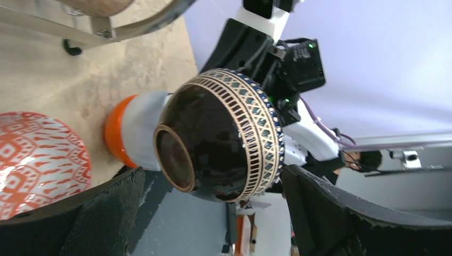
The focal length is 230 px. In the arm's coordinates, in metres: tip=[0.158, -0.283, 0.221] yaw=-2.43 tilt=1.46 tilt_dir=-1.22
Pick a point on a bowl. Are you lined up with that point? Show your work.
Bowl: pixel (218, 136)
Where the gripper would land if lowered straight down: (217, 168)
Gap right in the image ~ -0.011 m
Gap up in the image ~ 0.018 m
Image right, in the arm's axes = (cos(yaw), sin(yaw)) = (cos(-2.43), sin(-2.43)) = (-0.757, -0.653)
Image up, in the arm's axes = (-sin(yaw), cos(yaw)) = (0.653, -0.757)
Move = gap right * image right + gap up * image up = -0.011 * (-0.757, -0.653) + 0.018 * (0.653, -0.757) = (0.020, -0.006) m
Goal = tip + move = (0.158, -0.283) + (0.020, -0.006) = (0.178, -0.289) m
Distance to move = sqrt(0.020**2 + (-0.006)**2) = 0.021 m
Lined up (within 0.02 m)? 0.021 >= 0.02, so no
